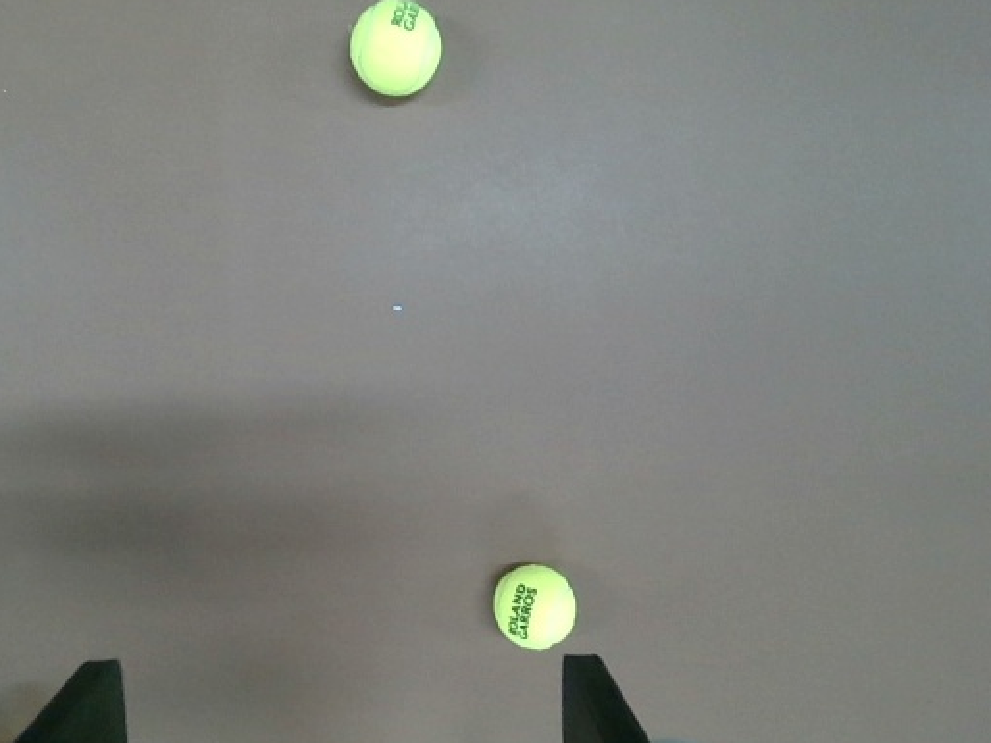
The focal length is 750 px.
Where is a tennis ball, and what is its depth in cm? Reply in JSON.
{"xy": [395, 39], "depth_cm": 53.8}
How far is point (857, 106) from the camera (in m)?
0.60
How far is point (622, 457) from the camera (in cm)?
64.1
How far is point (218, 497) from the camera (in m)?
0.65
